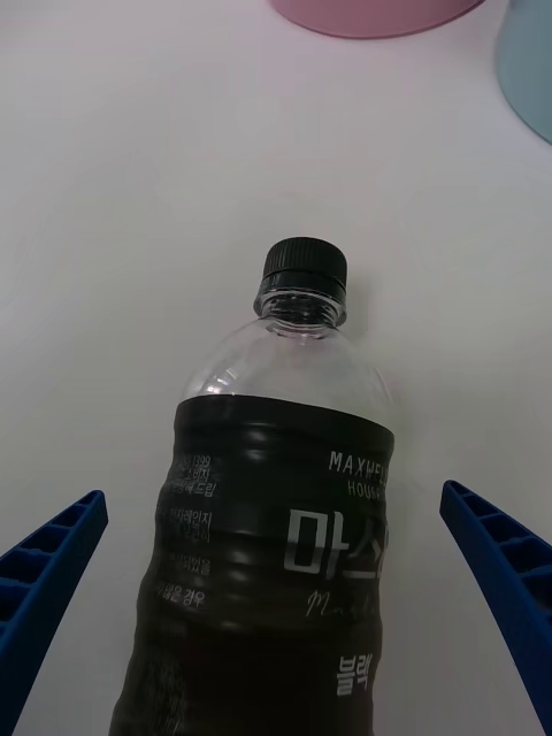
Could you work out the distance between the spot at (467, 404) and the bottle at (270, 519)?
4.2 in
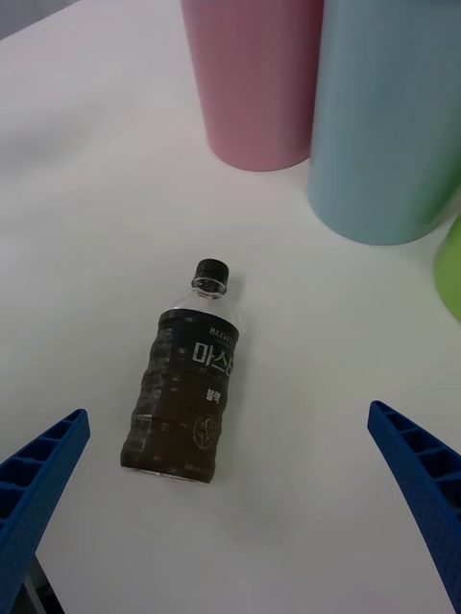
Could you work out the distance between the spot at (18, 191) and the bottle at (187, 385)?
14.9 in
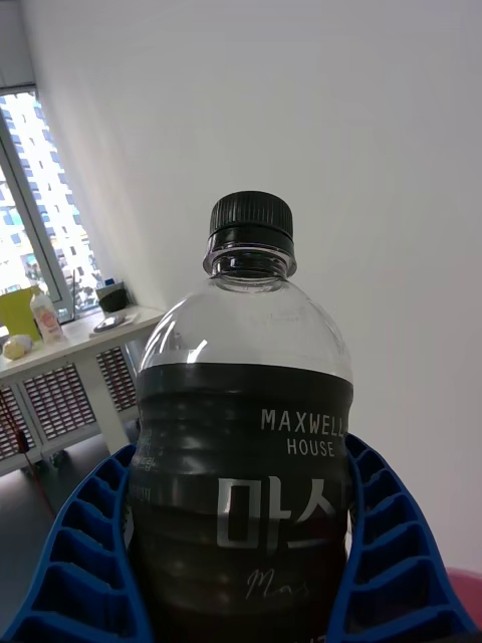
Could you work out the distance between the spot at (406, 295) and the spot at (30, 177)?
129.3 in
